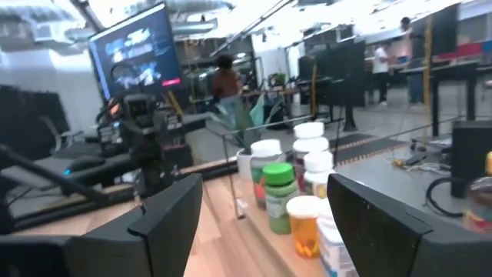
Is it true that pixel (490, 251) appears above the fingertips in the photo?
no

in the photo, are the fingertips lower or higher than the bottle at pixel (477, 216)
higher

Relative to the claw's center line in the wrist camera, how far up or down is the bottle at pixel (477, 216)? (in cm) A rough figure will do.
8 centimeters down

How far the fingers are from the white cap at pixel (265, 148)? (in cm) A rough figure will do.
about 31 centimeters

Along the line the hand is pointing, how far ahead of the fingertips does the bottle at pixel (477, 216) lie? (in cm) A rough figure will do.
about 7 centimeters

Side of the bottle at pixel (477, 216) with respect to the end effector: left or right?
right

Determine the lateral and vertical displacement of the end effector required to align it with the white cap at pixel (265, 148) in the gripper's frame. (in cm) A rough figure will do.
2 centimeters right, 10 centimeters down

